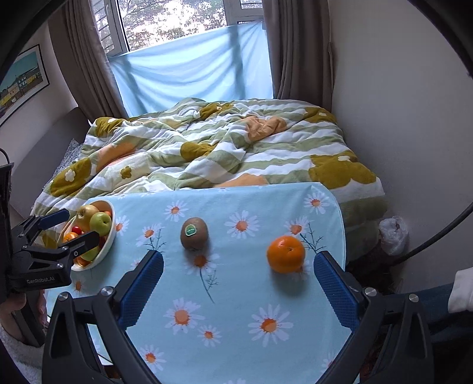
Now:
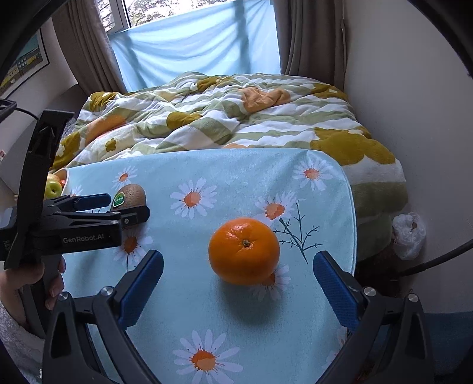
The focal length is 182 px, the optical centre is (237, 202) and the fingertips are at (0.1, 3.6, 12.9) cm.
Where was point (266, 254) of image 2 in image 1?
[300, 254]
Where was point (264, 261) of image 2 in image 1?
[300, 257]
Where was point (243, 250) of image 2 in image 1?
[290, 253]
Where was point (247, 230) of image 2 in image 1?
[288, 242]
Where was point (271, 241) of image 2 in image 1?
[301, 247]
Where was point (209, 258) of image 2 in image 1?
[268, 261]
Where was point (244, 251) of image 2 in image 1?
[290, 253]
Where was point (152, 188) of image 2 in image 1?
[208, 219]
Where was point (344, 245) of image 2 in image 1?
[338, 247]
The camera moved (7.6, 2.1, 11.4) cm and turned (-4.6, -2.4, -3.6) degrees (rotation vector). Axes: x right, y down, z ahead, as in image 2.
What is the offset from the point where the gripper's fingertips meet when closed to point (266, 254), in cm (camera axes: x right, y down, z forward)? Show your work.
Match in image 1: (300, 254)
Lens distortion: too large to triangulate
Estimated depth: about 13.1 cm
Right of the camera: about 2.2 cm
Down from the camera: about 3.9 cm
Offset = (right, down, depth) - fingertips = (2.2, 3.9, 13.1) - (0.1, 3.6, 12.9) = (2.1, 0.3, 0.2) cm
Would the fingertips close on that exact spot? maybe
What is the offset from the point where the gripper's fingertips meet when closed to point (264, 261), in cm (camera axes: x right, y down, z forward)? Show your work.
Match in image 1: (300, 257)
Lens distortion: too large to triangulate
Estimated depth: about 12.8 cm
Right of the camera: about 2.0 cm
Down from the camera: about 4.4 cm
Offset = (right, down, depth) - fingertips = (2.0, 4.4, 12.8) - (0.1, 3.6, 12.9) = (1.9, 0.8, -0.1) cm
Would the fingertips close on that exact spot? yes
